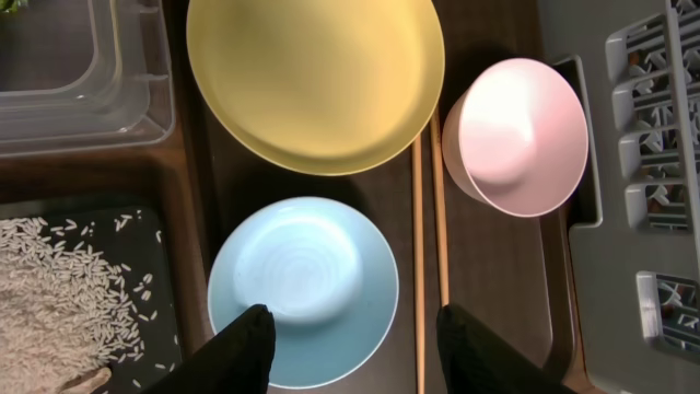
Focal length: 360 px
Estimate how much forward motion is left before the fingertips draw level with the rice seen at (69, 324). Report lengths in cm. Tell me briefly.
9.2 cm along the approach axis.

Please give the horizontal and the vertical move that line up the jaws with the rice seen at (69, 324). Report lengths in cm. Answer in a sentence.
You'd go 17.8 cm left and 9.7 cm down.

